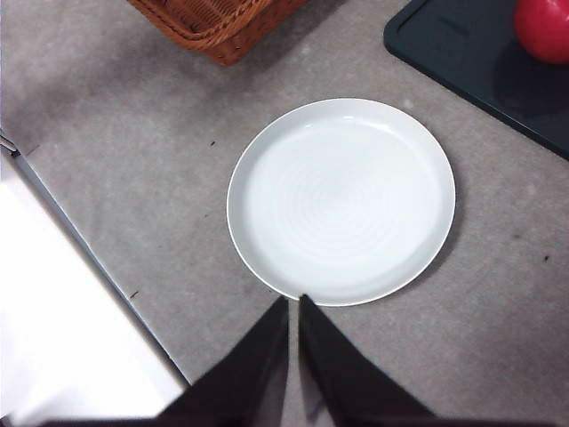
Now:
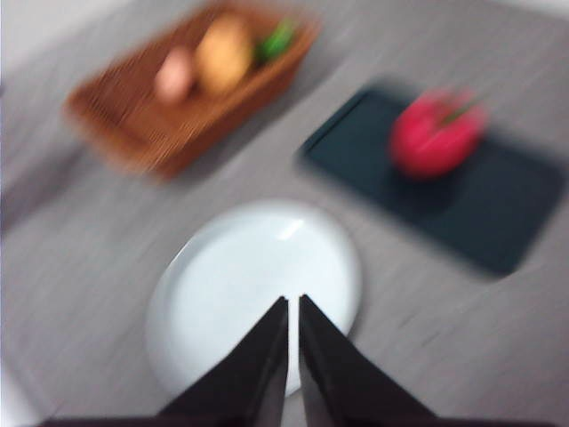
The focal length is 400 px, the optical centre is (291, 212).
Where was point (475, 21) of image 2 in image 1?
out of view
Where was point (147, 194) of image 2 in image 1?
[209, 79]
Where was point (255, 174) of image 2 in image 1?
[332, 58]
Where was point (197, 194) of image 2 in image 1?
[265, 81]
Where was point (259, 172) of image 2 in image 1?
[337, 55]
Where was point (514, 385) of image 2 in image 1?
out of view
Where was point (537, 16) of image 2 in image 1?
out of view
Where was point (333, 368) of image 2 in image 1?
on the gripper
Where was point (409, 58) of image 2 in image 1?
out of view
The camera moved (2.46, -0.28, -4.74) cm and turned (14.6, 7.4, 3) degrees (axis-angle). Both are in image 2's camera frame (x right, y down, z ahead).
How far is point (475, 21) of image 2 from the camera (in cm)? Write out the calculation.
Match in image 1: out of view, so can't triangulate
Depth by eye ~ 60.0 cm
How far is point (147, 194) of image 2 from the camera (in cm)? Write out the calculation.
Match in image 1: (209, 79)
Lens distortion: small
Corrected for the turn = (209, 79) rotated by (-14.6, -7.4, -3) degrees = (154, 189)
Shift in x = 154 - 147 = 7 px, too small to triangulate
Depth by eye ~ 48.1 cm
